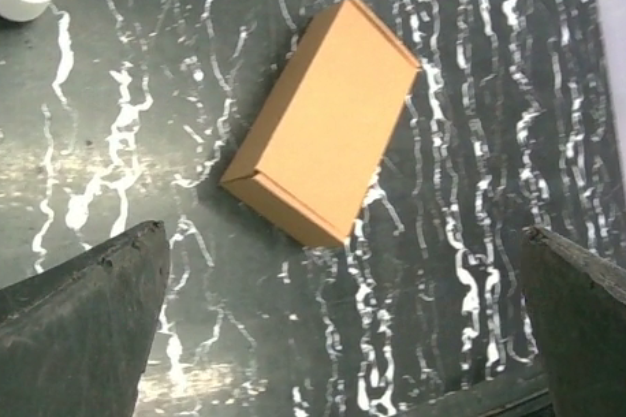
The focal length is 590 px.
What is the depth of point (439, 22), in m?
0.633
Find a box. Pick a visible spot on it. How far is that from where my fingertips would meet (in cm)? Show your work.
Where the fingertips would meet: pixel (342, 233), depth ≈ 14.9 cm
Box: pixel (325, 119), depth ≈ 44.4 cm
Forward = object depth − fingertip depth = 44.4 − 14.9 = 29.5 cm
Right of the fingertips ≈ -1.7 cm
Down from the fingertips ≈ -5.0 cm
Total distance = √(forward² + right² + down²) = √(29.5² + (-1.7)² + (-5.0)²) = 30.0 cm
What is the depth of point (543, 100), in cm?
74.7
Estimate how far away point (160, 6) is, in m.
0.426
